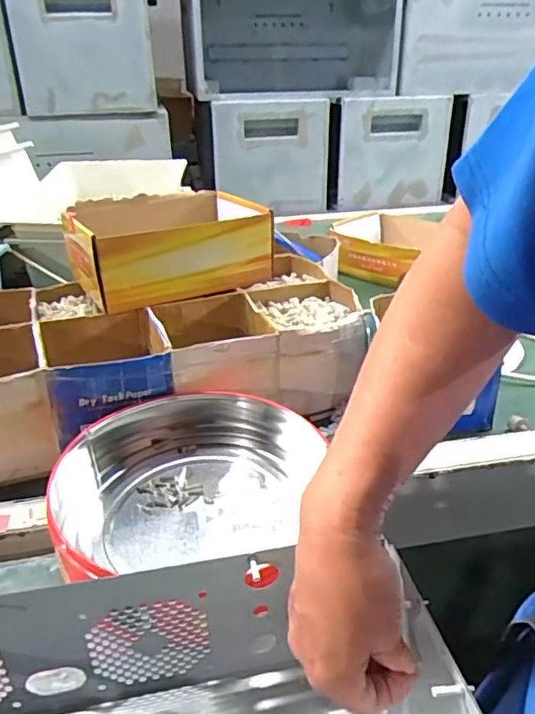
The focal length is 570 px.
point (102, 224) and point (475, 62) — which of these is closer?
point (102, 224)

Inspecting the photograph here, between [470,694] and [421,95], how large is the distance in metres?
1.552

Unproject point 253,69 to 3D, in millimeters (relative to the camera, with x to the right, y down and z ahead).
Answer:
(-42, -857, 1702)

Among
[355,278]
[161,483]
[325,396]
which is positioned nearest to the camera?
[161,483]

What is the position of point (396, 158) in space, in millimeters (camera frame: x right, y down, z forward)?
(356, -549, 1576)

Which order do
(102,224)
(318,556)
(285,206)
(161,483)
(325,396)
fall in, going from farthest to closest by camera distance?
(285,206) > (102,224) > (325,396) > (161,483) > (318,556)

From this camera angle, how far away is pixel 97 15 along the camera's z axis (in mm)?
1319

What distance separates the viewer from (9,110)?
1.380 meters

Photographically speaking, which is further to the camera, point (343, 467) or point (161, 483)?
point (161, 483)

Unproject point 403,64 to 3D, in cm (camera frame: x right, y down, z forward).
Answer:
(35.1, -75.8, 147.9)

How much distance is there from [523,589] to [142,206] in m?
1.234

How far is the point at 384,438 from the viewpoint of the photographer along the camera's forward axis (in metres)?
0.287

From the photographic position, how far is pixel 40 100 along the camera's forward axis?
1371 mm

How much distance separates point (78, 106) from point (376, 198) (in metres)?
0.818

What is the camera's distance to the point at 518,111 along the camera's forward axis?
256mm

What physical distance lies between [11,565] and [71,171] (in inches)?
36.50

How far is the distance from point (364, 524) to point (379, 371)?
80 millimetres

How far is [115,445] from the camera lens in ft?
1.989

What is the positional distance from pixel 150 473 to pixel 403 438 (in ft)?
1.153

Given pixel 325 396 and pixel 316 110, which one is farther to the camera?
pixel 316 110

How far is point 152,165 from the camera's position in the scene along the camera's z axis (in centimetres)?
125.2

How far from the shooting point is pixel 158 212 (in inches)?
31.78

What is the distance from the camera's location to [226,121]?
4.854 ft
